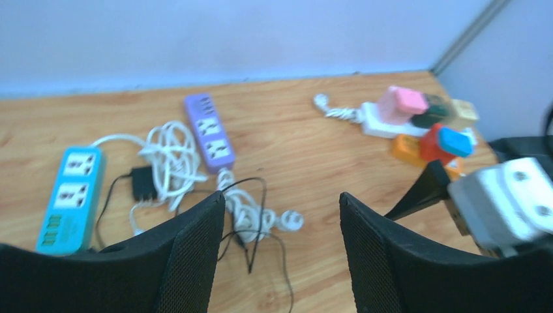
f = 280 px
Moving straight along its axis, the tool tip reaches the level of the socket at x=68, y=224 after 80 mm.
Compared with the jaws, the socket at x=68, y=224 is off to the left.
